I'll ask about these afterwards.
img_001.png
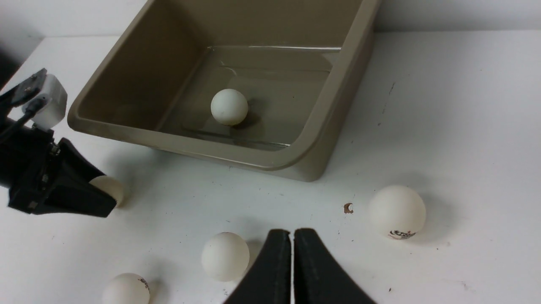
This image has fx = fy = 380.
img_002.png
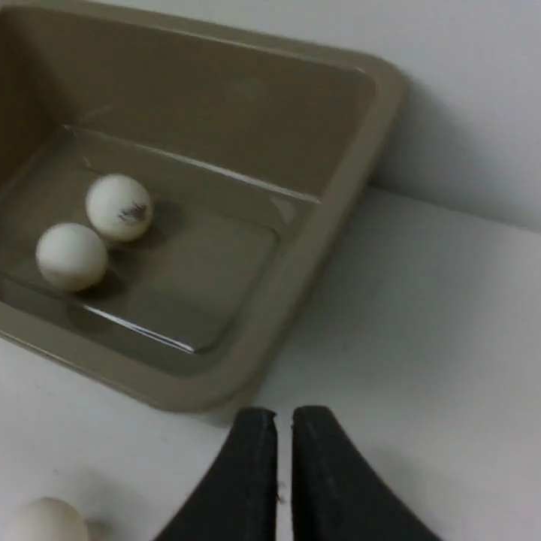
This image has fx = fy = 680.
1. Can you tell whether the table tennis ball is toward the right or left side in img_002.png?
left
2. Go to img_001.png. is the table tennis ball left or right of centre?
right
